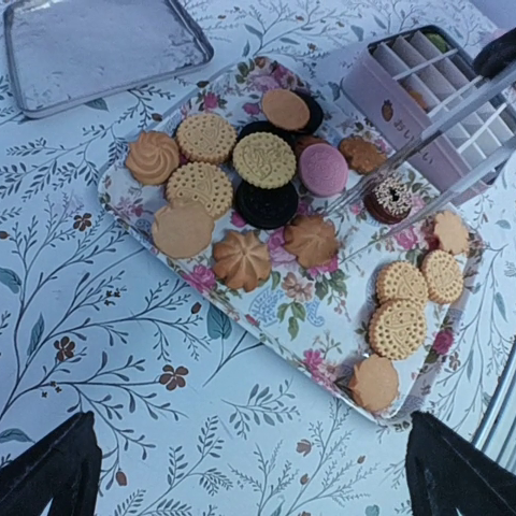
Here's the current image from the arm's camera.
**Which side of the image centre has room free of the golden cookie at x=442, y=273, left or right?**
left

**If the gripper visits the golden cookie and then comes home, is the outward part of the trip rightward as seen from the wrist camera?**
yes

